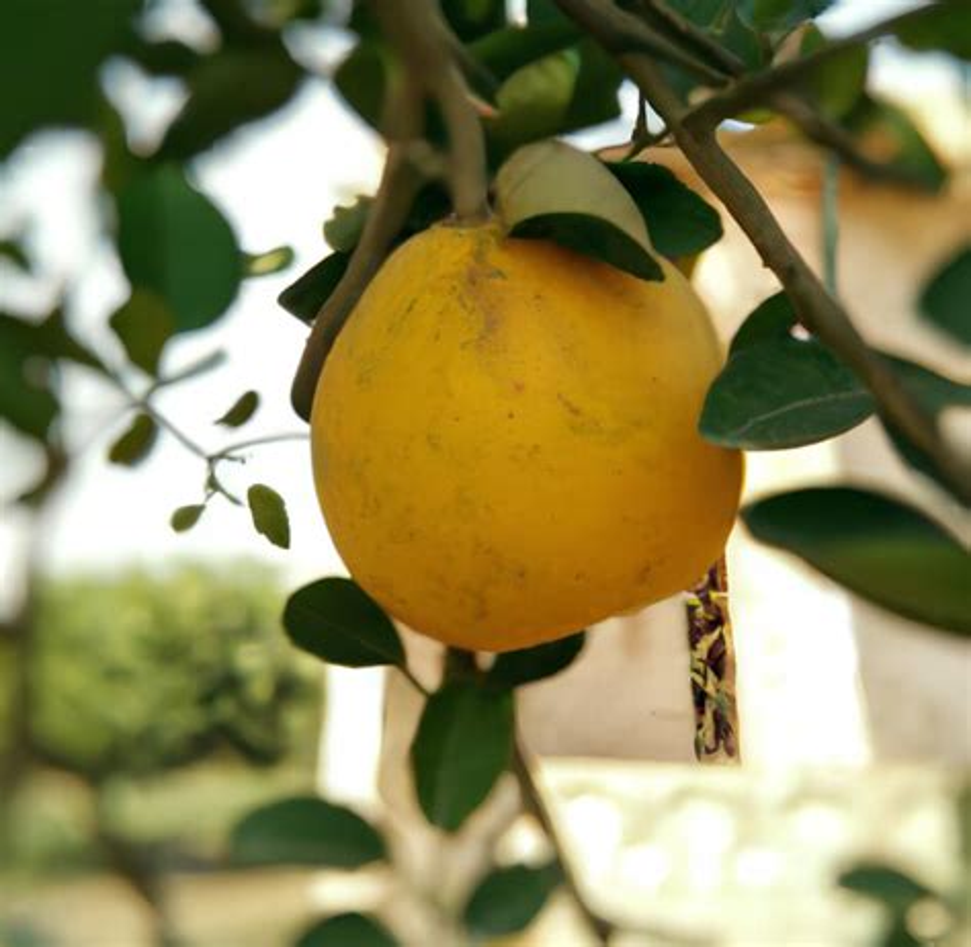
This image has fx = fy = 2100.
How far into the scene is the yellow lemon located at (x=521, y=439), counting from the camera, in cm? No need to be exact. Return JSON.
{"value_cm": 51}

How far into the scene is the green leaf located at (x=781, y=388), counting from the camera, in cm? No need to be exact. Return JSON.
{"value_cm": 49}

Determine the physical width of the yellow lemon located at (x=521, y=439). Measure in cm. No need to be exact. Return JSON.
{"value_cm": 10}

